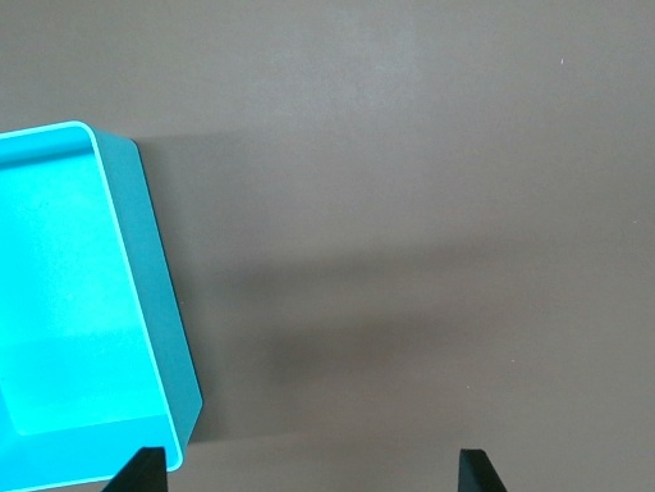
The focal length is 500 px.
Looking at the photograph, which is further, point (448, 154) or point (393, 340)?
point (393, 340)

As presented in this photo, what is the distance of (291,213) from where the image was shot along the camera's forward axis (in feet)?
1.675

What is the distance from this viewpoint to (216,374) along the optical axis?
1.796 ft

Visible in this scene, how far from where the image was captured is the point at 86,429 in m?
0.558

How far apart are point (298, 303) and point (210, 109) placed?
21.3 cm

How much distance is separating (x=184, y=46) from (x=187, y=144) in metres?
0.090

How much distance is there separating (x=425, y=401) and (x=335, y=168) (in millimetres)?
275

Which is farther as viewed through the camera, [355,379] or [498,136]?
[355,379]

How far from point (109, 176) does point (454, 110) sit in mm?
319

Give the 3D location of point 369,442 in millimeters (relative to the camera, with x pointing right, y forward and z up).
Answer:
(48, 557, -226)

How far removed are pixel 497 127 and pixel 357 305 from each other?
22.8 centimetres

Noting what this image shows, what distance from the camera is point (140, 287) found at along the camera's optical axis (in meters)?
0.423

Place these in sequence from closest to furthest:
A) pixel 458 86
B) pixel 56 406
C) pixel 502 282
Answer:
pixel 458 86 < pixel 502 282 < pixel 56 406

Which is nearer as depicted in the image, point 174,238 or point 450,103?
point 450,103

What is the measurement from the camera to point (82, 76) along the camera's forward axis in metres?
0.493

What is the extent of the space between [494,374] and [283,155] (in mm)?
328

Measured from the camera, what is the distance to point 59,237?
523 millimetres

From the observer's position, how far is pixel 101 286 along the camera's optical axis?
53.2cm

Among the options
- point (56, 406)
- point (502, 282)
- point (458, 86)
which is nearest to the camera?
point (458, 86)

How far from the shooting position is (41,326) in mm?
542

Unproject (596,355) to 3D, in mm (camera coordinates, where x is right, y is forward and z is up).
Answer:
(297, 528, -121)

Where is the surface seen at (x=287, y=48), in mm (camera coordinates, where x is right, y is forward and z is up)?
(-38, 481, 187)

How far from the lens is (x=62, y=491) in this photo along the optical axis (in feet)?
1.912
